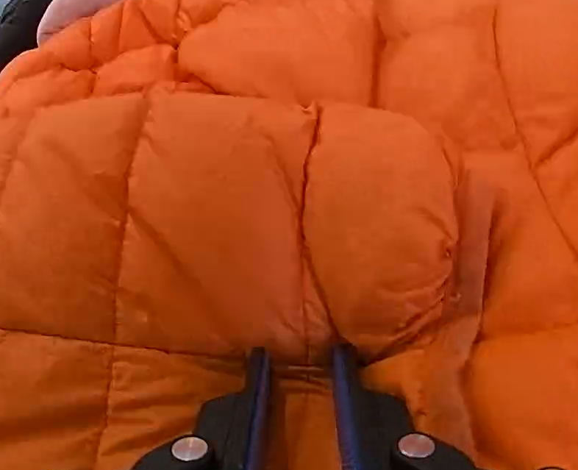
Along the camera's viewing axis, the surface at 429,456 is 2.8 in out.
Measured from the camera, the surface at 541,441 is 3.3 in away.
The distance from the camera to the surface at 292,148 comes out to 4.7 in.
distance from the surface at 429,456 to the surface at 541,441 is roughly 1.4 in
The surface at 275,82 is at a depth of 5.8 in.
The distance from the camera to the surface at 479,115 is 5.1 in.
The depth of the surface at 244,156 is 4.7 in.
The surface at 534,282 and the surface at 292,148 are 2.8 in apart.
